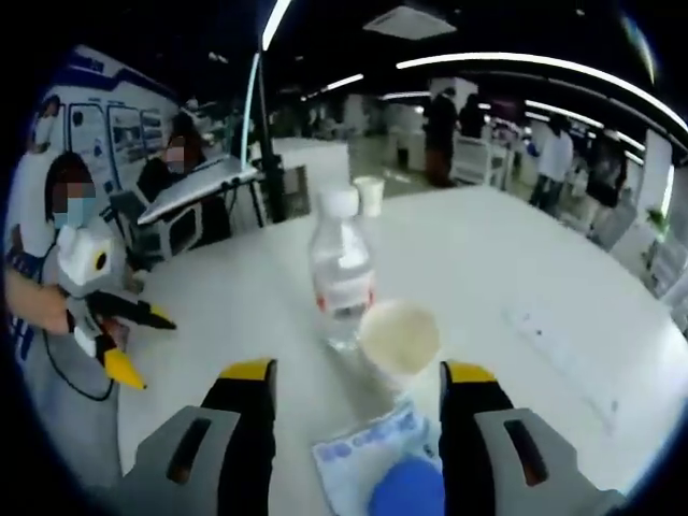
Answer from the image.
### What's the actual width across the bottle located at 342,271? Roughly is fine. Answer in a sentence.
A gripper closing on the bottle located at 342,271 needs an opening of about 5 cm.

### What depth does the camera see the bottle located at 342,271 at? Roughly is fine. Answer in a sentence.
Looking through the camera, the bottle located at 342,271 is about 18 cm away.

